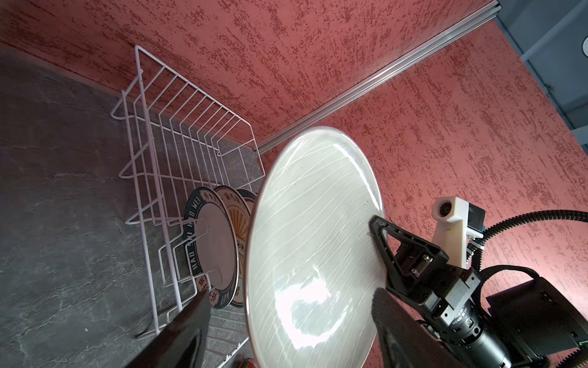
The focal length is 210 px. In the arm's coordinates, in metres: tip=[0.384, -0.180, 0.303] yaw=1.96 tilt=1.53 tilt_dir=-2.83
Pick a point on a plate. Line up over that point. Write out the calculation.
Plate: pixel (211, 253)
Going straight down, the gripper lands: below the picture
Gap right in the picture ≈ 0.090 m
Gap up in the picture ≈ 0.182 m
Picture right, in the arm's axes = (cos(yaw), sin(yaw)) = (cos(1.96), sin(1.96)) = (-0.379, 0.925)
Picture up, in the arm's axes = (-sin(yaw), cos(yaw)) = (-0.925, -0.379)
Move = gap right × picture right + gap up × picture up = 0.090 × (-0.379, 0.925) + 0.182 × (-0.925, -0.379) = (-0.202, 0.014) m
Target = tip + move = (0.384, -0.180) + (-0.202, 0.014) = (0.182, -0.166) m
Distance to move = √((-0.202)² + 0.014²) = 0.202 m
Lined up to begin with (within 0.02 m)? 0.202 ≥ 0.02, so no
